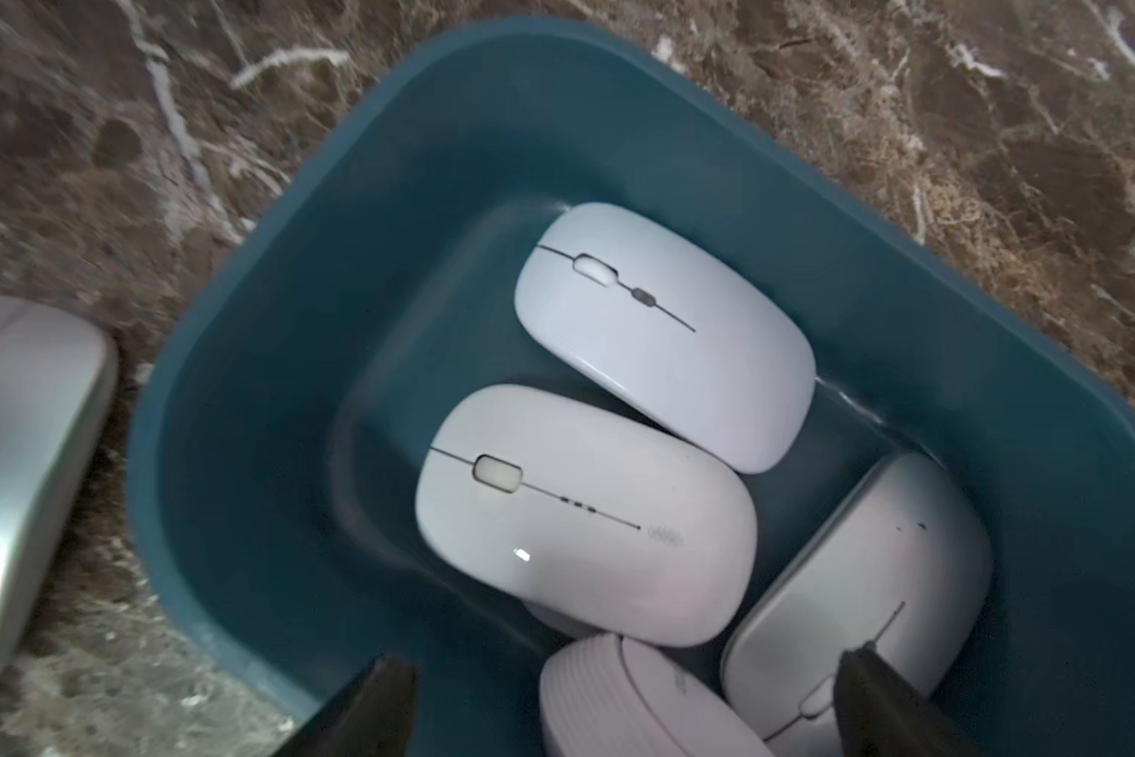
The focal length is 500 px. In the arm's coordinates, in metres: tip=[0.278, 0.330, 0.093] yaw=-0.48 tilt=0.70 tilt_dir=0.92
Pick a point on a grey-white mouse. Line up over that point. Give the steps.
Grey-white mouse: at (869, 582)
Where the gripper would land: (599, 634)
Offset right in the picture ≈ 0.087 m
Offset up in the picture ≈ 0.012 m
Picture right, in the arm's axes = (cos(yaw), sin(yaw)) = (cos(-0.48), sin(-0.48)) = (0.887, -0.462)
Picture up, in the arm's axes = (-sin(yaw), cos(yaw)) = (0.462, 0.887)
Move = offset right · picture right + offset up · picture up = 0.087 · (0.887, -0.462) + 0.012 · (0.462, 0.887) = (0.083, -0.030) m
New position = tip + move = (0.278, 0.330) + (0.083, -0.030) = (0.361, 0.300) m
Length of the move = √(0.083² + (-0.030)²) = 0.088 m
Lined up to begin with (within 0.02 m)? 0.088 ≥ 0.02, so no
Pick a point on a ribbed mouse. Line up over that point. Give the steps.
Ribbed mouse: at (651, 747)
Where the gripper would land: (599, 634)
Offset right in the picture ≈ 0.011 m
Offset up in the picture ≈ -0.019 m
Picture right, in the arm's axes = (cos(yaw), sin(yaw)) = (cos(-0.48), sin(-0.48)) = (0.887, -0.462)
Picture up, in the arm's axes = (-sin(yaw), cos(yaw)) = (0.462, 0.887)
Move = offset right · picture right + offset up · picture up = 0.011 · (0.887, -0.462) + (-0.019) · (0.462, 0.887) = (0.001, -0.022) m
New position = tip + move = (0.278, 0.330) + (0.001, -0.022) = (0.279, 0.308) m
Length of the move = √(0.001² + (-0.022)²) = 0.022 m
Lined up to begin with (within 0.02 m)? 0.022 ≥ 0.02, so no
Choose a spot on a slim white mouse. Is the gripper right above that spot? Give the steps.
Slim white mouse: at (663, 329)
Where the gripper would land: (599, 634)
Offset right in the picture ≈ 0.021 m
Offset up in the picture ≈ 0.086 m
Picture right, in the arm's axes = (cos(yaw), sin(yaw)) = (cos(-0.48), sin(-0.48)) = (0.887, -0.462)
Picture up, in the arm's axes = (-sin(yaw), cos(yaw)) = (0.462, 0.887)
Move = offset right · picture right + offset up · picture up = 0.021 · (0.887, -0.462) + 0.086 · (0.462, 0.887) = (0.058, 0.067) m
New position = tip + move = (0.278, 0.330) + (0.058, 0.067) = (0.336, 0.397) m
Length of the move = √(0.058² + 0.067²) = 0.089 m
Lined up (within 0.02 m)? 0.089 ≥ 0.02, so no
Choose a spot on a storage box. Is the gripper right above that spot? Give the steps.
Storage box: at (281, 415)
Where the gripper would land: (599, 634)
Offset right in the picture ≈ -0.088 m
Offset up in the picture ≈ 0.054 m
Picture right, in the arm's axes = (cos(yaw), sin(yaw)) = (cos(-0.48), sin(-0.48)) = (0.887, -0.462)
Picture up, in the arm's axes = (-sin(yaw), cos(yaw)) = (0.462, 0.887)
Move = offset right · picture right + offset up · picture up = -0.088 · (0.887, -0.462) + 0.054 · (0.462, 0.887) = (-0.053, 0.089) m
New position = tip + move = (0.278, 0.330) + (-0.053, 0.089) = (0.225, 0.419) m
Length of the move = √((-0.053)² + 0.089²) = 0.104 m
Lined up (within 0.02 m)? 0.104 ≥ 0.02, so no
